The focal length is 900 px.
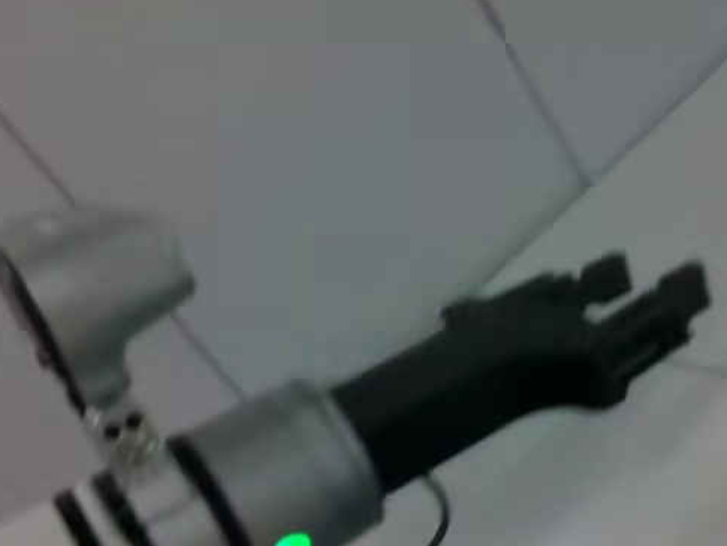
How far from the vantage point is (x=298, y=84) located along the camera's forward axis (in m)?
0.763

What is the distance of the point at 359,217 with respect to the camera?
2.623 feet

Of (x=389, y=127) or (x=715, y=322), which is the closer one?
(x=715, y=322)

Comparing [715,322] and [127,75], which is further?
[127,75]

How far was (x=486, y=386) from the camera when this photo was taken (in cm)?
31.5

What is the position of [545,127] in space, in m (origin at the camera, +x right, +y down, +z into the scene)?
(0.175, -0.140, 0.870)

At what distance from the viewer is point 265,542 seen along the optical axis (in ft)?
0.920

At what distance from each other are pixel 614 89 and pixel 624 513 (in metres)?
0.526

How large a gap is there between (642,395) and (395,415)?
0.314m

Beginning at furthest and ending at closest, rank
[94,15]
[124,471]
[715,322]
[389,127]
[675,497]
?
[389,127], [94,15], [715,322], [675,497], [124,471]

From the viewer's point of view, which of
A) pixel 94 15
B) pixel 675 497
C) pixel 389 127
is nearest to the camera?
pixel 675 497

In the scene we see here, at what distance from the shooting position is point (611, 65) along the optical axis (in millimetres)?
893

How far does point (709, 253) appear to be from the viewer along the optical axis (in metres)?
0.661

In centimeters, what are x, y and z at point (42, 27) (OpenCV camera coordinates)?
(-22.8, -17.5, 67.8)

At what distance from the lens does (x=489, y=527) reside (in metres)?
0.549

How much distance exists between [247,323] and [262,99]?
0.185 m

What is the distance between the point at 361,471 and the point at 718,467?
27.0cm

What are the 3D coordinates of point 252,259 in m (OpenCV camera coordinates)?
(-0.093, -0.011, 0.764)

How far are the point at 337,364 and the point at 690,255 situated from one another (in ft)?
1.038

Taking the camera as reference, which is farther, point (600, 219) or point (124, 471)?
point (600, 219)

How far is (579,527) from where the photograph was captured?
50.3cm

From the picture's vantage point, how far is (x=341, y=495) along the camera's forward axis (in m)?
0.289

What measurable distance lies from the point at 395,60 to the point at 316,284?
0.678 feet
